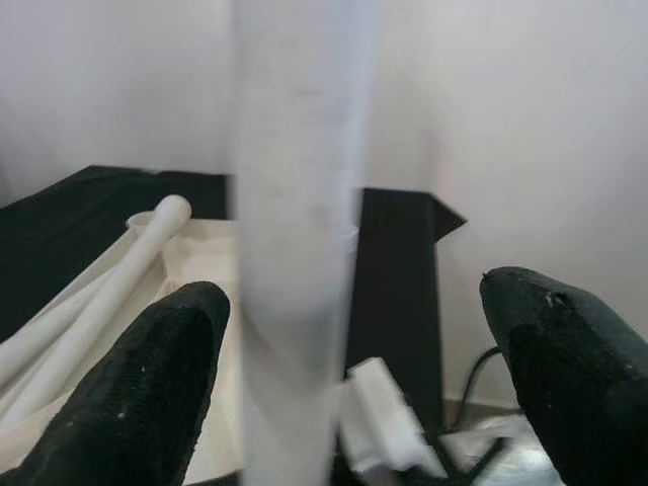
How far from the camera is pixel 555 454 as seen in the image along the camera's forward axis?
7.1 cm

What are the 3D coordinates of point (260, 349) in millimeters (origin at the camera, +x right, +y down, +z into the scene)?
(-17, 26, 104)

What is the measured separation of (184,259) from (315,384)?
0.541 m

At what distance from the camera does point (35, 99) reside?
863mm

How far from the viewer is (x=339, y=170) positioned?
0.286ft

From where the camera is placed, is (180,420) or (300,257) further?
(300,257)

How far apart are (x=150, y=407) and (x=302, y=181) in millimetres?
49

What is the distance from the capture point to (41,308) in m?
0.518

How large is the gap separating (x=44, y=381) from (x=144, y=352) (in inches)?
16.42

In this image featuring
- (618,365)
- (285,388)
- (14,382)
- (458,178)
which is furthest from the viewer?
(458,178)

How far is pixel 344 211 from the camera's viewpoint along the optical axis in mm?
92

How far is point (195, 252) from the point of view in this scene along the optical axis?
2.056ft

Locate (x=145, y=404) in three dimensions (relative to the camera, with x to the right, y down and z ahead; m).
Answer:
(-0.028, 0.024, 0.062)

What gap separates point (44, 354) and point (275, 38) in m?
0.477

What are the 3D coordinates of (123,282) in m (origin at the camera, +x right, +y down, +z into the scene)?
(-0.253, 0.045, 0.506)

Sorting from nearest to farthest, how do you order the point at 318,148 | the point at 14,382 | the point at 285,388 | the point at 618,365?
the point at 618,365, the point at 318,148, the point at 285,388, the point at 14,382

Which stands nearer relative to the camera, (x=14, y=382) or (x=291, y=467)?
(x=291, y=467)

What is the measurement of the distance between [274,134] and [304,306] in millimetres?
39

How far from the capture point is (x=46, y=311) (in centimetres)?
48.6

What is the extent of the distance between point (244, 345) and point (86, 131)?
96.5cm

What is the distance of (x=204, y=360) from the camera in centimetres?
8.1

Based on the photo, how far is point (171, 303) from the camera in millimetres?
83
